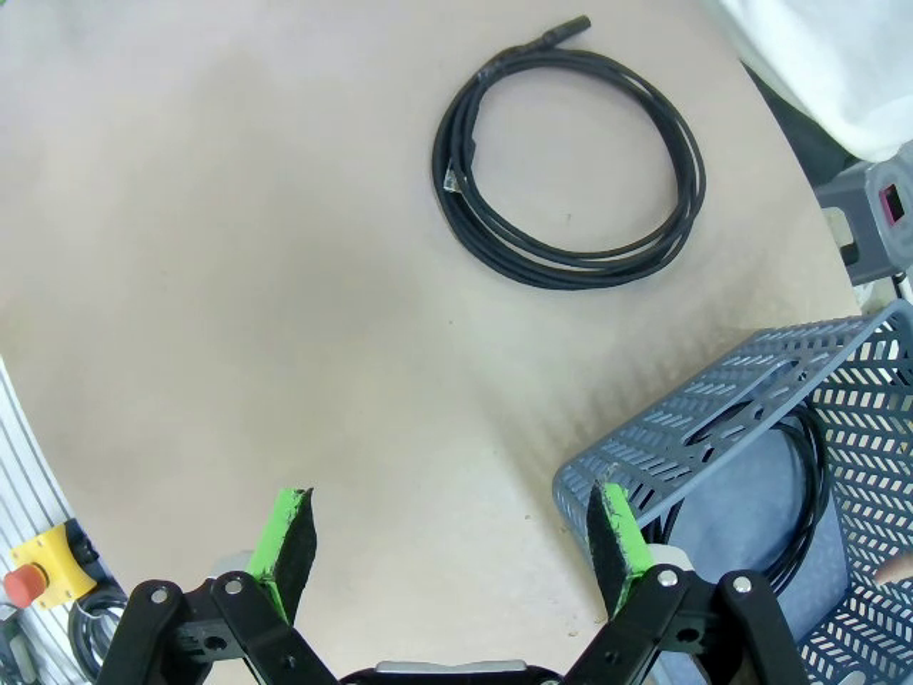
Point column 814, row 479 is 1.6 cm above the table.
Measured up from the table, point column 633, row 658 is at 23.3 cm.
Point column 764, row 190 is 0.0 cm above the table.
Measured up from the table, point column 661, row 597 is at 22.1 cm.
